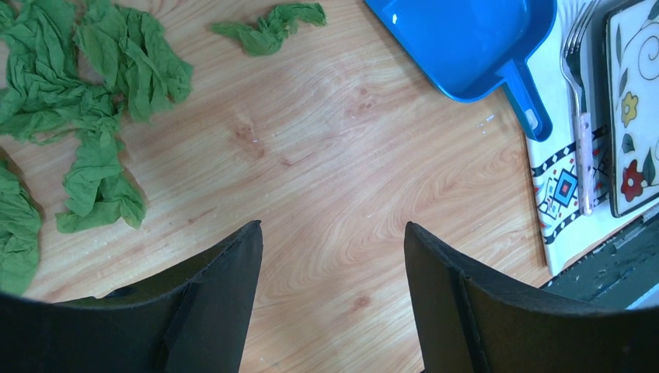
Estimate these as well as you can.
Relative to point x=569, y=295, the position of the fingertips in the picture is higher.
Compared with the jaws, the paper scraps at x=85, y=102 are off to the left.
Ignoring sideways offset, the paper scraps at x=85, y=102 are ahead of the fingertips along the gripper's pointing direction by 6.6 centimetres.
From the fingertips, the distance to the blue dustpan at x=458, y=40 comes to 20.3 centimetres.
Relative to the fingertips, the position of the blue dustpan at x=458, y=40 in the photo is higher.
